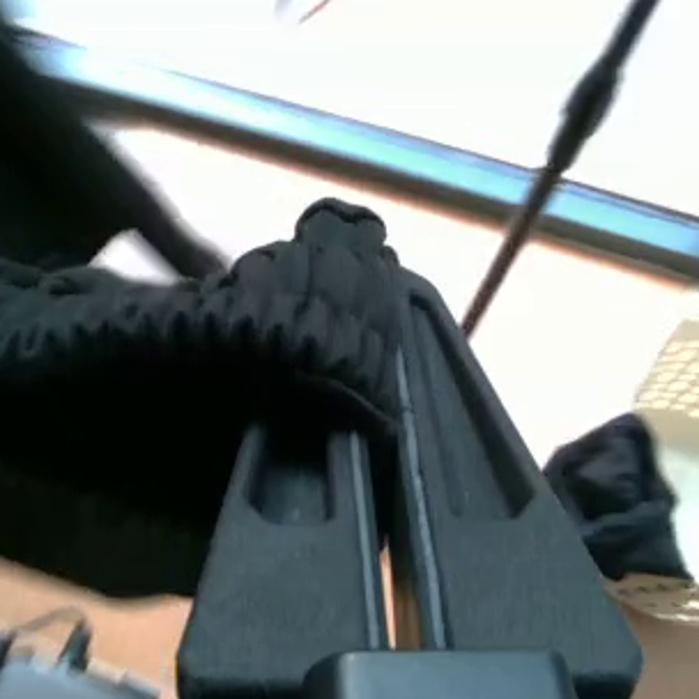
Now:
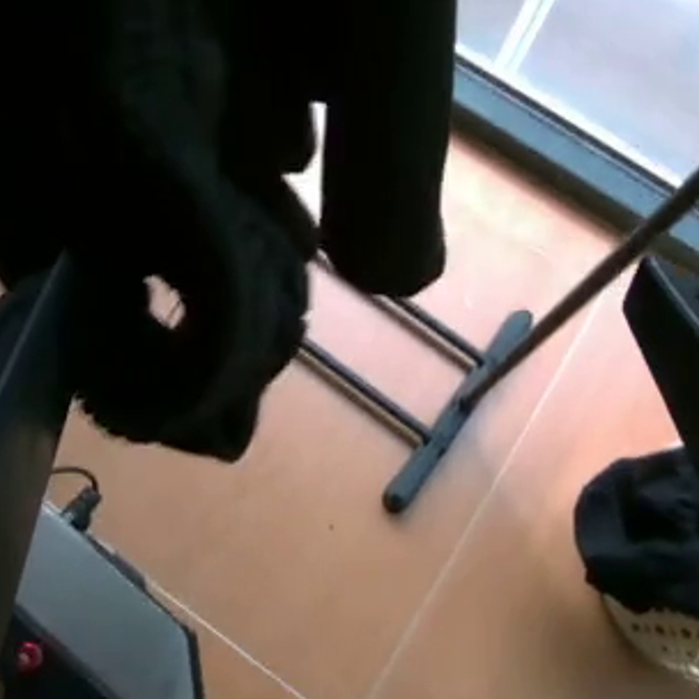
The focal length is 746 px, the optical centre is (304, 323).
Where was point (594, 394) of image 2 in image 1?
[527, 382]
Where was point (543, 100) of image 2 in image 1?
[403, 122]
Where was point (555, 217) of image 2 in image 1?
[445, 227]
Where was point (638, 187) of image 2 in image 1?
[511, 178]
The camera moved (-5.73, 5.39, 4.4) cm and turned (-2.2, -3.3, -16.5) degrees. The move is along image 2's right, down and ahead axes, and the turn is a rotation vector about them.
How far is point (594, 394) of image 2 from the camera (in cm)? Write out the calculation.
Match in image 1: (527, 382)
Lens distortion: small
Corrected for the turn = (527, 382) rotated by (2.2, 3.3, 16.5) degrees = (551, 422)
Disparity in x = 551 - 594 = -43 px
Pixels from centre = 551 - 304 = 247 px
Depth = (focal length * move right - pixels from centre * move ahead) / disparity = (746 * (-5.73) - 247 * 4.4) / (-43) = (-4274.58 - 1086.8) / (-43) = -5361.38 / (-43) = 124.7 cm
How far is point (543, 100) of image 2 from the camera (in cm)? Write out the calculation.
Match in image 1: (403, 122)
Lens distortion: small
Corrected for the turn = (403, 122) rotated by (2.2, 3.3, 16.5) degrees = (506, 132)
Disparity in x = 506 - 543 = -37 px
Pixels from centre = 506 - 304 = 202 px
Depth = (focal length * move right - pixels from centre * move ahead) / disparity = (746 * (-5.73) - 202 * 4.4) / (-37) = (-4274.58 - 888.8) / (-37) = -5163.38 / (-37) = 139.6 cm
